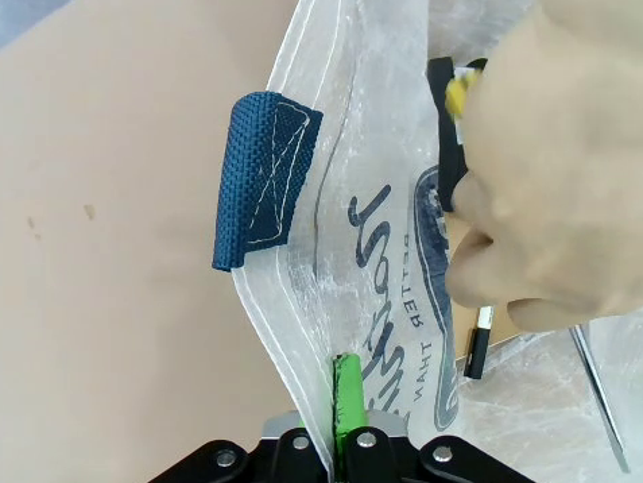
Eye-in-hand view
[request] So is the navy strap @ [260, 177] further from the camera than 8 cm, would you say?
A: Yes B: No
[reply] A
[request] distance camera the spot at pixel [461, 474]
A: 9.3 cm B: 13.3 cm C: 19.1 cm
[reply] A
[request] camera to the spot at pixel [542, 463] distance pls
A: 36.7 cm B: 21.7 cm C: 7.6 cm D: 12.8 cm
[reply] A
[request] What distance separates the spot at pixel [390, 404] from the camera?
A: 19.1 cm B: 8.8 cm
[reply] A
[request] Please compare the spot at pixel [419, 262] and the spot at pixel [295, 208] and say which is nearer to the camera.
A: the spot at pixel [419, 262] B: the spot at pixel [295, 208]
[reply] B
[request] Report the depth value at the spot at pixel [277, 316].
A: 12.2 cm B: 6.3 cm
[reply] A
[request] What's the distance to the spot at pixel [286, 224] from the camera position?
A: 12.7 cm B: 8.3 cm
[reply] A
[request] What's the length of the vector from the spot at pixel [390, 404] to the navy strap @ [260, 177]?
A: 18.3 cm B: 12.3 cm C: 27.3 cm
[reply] B
